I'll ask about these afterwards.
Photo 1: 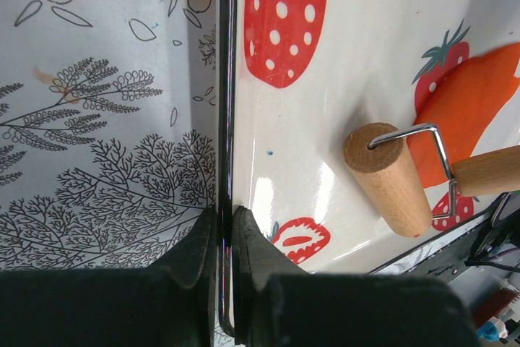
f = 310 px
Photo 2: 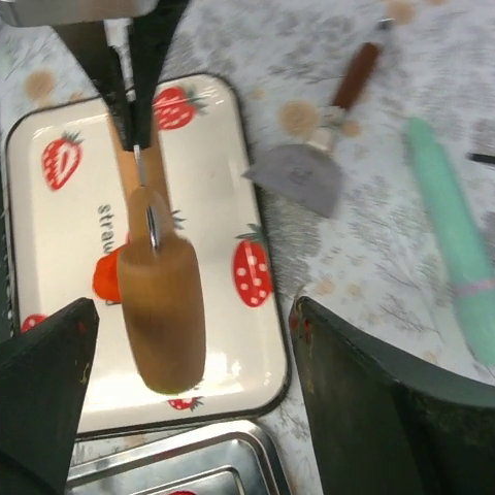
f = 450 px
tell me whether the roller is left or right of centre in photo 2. Left
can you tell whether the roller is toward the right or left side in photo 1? Right
